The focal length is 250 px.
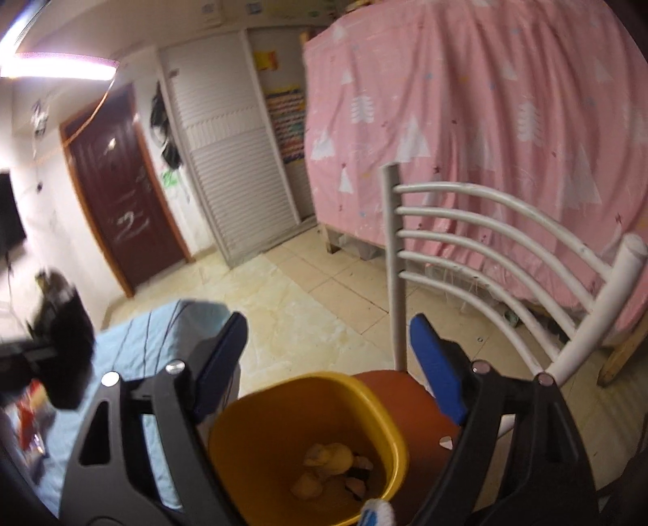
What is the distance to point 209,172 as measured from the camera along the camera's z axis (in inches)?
67.38

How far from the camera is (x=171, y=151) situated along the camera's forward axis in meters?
1.499

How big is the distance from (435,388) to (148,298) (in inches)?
103.45

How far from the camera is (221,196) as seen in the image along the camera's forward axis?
1.830 metres

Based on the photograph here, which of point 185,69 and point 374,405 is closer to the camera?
point 374,405

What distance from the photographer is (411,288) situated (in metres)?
1.324

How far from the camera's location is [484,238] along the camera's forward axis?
890 mm

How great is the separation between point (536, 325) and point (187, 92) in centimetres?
220.4

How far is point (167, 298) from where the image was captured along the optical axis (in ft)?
6.167

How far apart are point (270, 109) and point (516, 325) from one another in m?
2.310

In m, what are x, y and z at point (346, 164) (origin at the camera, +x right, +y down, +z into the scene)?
(0.099, -0.503, 1.327)

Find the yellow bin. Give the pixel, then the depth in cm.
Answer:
(308, 437), 35.0 cm

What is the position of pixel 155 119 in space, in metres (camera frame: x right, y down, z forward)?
(-1.305, -1.029, 1.337)

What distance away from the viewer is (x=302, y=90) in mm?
1942

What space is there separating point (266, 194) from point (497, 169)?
1761mm

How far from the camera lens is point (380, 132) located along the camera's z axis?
1.104m

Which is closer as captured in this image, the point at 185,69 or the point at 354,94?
the point at 354,94

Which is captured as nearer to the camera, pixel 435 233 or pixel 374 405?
pixel 374 405
